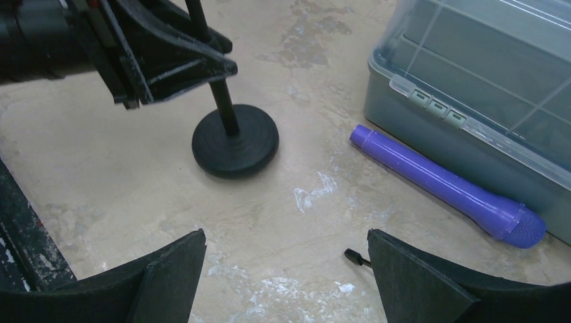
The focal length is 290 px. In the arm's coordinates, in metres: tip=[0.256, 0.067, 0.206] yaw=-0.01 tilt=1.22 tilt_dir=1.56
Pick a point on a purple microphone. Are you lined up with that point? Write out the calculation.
Purple microphone: at (502, 215)
Where the gripper would land if it went straight down: (286, 281)
Gap right in the picture: about 0.232 m
Gap up in the picture: about 0.057 m
Picture right, in the arm's axes = (cos(yaw), sin(yaw)) = (cos(-0.01), sin(-0.01)) = (1.000, -0.010)
Picture up, in the arm's axes = (-sin(yaw), cos(yaw)) = (0.010, 1.000)
Move = gap right * picture right + gap up * picture up = 0.232 * (1.000, -0.010) + 0.057 * (0.010, 1.000) = (0.233, 0.055) m
Goal = tip + move = (0.256, 0.067) + (0.233, 0.055) = (0.489, 0.122) m
Distance to move = sqrt(0.233^2 + 0.055^2) = 0.239 m
Lined up (within 0.02 m)? 0.239 >= 0.02, so no
